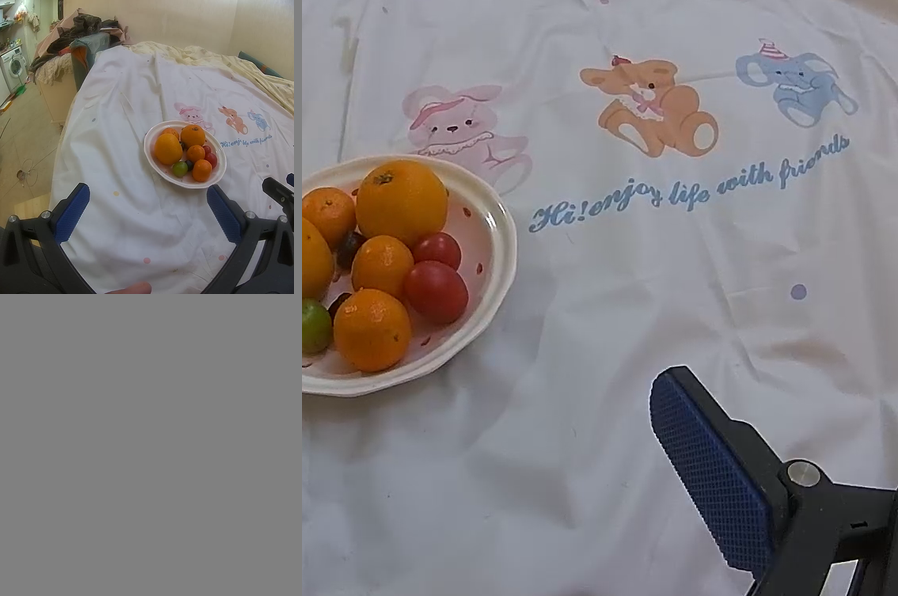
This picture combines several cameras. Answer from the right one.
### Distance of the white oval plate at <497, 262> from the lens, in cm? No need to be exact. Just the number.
28

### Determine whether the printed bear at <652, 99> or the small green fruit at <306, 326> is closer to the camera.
small green fruit

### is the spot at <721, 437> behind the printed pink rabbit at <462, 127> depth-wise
nope

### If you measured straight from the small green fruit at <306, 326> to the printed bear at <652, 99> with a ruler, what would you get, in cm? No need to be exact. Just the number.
32

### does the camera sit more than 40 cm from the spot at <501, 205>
nope

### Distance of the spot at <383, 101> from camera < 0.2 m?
nope

